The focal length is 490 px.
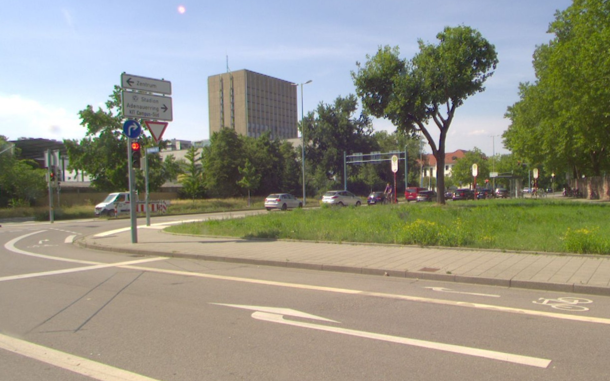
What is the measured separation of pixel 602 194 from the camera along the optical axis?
44.6m

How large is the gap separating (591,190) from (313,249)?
46.4m

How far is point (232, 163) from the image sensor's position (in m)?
73.3

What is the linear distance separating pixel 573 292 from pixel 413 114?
21.3 meters

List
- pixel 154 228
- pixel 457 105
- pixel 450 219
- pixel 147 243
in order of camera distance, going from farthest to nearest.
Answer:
pixel 457 105
pixel 154 228
pixel 450 219
pixel 147 243

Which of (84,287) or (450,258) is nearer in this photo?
(84,287)

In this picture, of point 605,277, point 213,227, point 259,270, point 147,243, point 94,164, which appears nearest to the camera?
point 605,277

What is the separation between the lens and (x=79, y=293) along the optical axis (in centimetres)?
835

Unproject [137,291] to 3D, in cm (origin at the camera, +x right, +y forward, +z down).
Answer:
(-278, 850, 163)

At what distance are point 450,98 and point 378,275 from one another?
829 inches

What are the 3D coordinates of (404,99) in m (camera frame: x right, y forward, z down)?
(5.70, 27.38, -4.98)

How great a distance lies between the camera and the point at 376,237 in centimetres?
1349

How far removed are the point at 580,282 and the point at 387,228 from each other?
821cm

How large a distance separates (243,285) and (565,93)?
3983 cm

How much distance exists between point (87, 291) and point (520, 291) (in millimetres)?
7245

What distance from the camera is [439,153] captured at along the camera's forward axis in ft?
95.9

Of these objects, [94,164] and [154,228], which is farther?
[94,164]

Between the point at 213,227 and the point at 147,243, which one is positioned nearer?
the point at 147,243

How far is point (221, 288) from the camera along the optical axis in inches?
341

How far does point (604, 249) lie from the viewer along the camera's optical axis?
9689 mm

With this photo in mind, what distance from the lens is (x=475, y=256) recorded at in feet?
34.9

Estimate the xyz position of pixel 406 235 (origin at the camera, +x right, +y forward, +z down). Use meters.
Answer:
(2.73, 12.77, 1.16)

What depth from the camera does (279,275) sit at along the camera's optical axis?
9990 millimetres
